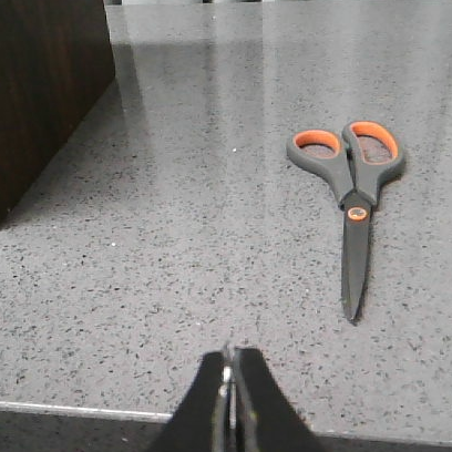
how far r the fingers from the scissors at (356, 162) That's about 27.5 centimeters.
